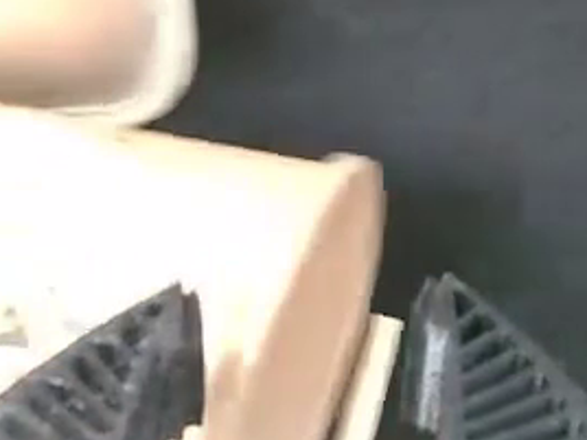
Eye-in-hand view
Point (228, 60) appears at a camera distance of 213 mm.
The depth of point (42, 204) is 157 mm.
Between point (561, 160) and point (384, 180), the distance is 36 mm.
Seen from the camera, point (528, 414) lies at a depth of 106 mm.
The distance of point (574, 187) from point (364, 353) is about 54 mm.
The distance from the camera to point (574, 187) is 200 mm.
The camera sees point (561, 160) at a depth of 201 mm.
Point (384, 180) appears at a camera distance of 204 mm.
